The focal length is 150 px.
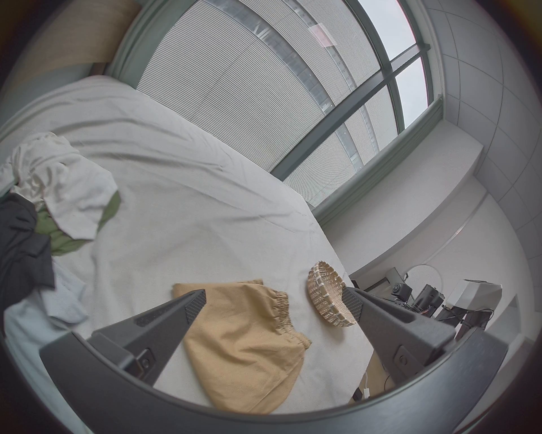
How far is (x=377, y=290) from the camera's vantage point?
5.661 ft

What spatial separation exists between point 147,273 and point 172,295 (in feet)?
0.194

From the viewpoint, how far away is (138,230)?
225 millimetres

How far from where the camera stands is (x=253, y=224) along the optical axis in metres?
0.532

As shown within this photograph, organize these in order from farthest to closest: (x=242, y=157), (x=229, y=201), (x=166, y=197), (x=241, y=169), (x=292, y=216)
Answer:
(x=242, y=157), (x=292, y=216), (x=241, y=169), (x=229, y=201), (x=166, y=197)

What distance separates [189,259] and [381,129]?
2.015 metres

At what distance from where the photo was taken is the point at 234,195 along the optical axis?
22.32 inches

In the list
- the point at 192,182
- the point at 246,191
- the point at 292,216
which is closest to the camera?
the point at 192,182

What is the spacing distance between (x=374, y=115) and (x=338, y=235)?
1500 millimetres

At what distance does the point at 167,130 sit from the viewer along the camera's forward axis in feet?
1.605

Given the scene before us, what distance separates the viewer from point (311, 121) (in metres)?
1.134

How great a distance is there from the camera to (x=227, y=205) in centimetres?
48.7

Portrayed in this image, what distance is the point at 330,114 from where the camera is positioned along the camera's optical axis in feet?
3.633

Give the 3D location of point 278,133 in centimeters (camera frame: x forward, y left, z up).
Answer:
(114.1, -6.9, 71.0)

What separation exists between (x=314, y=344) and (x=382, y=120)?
1.963 metres

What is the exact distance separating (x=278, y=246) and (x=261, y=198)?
27.8cm

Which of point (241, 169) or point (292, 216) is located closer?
point (241, 169)

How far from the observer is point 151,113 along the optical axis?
0.466 metres

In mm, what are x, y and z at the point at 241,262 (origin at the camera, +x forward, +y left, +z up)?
(375, 77, -119)

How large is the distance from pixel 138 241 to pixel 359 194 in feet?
6.794

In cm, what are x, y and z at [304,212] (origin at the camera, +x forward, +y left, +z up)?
(121.7, -29.0, 4.1)

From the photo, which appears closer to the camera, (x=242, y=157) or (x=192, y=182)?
(x=192, y=182)

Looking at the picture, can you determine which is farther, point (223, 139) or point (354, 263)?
point (354, 263)
